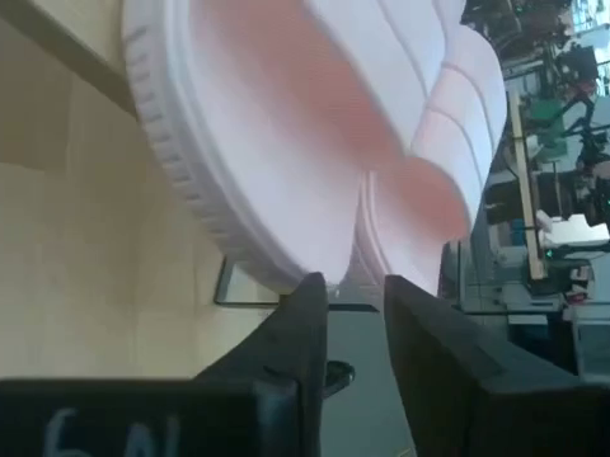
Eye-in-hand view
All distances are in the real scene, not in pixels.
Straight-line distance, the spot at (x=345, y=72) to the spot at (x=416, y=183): 0.07 m.
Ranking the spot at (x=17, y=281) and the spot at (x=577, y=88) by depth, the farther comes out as the spot at (x=577, y=88).
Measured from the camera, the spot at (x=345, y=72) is 0.12 m away.
